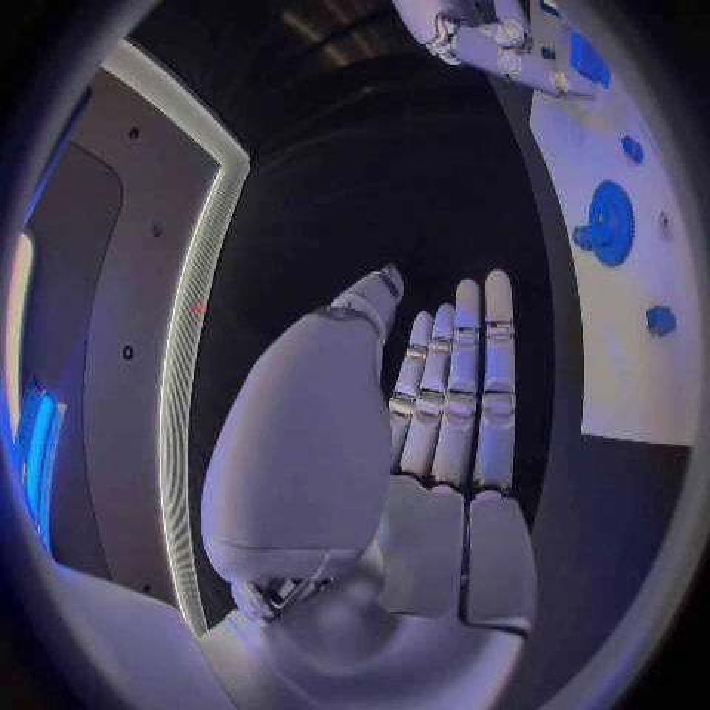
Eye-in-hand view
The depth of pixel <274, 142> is 40.6 in.
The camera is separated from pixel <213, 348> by 36.4 in.
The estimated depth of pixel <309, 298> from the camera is 27.2 in.
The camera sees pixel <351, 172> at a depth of 27.9 in.
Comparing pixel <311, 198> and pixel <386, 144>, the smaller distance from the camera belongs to pixel <386, 144>.
